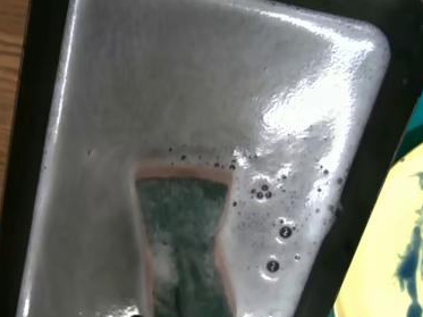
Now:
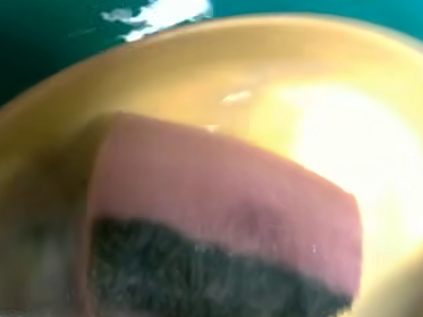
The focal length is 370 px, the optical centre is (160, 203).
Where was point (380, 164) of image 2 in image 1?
out of view
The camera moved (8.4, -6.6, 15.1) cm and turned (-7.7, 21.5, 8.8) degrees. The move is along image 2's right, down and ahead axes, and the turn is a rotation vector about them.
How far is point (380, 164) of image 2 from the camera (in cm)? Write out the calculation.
In image 1: out of view, so can't triangulate
Depth by eye ≈ 10.7 cm
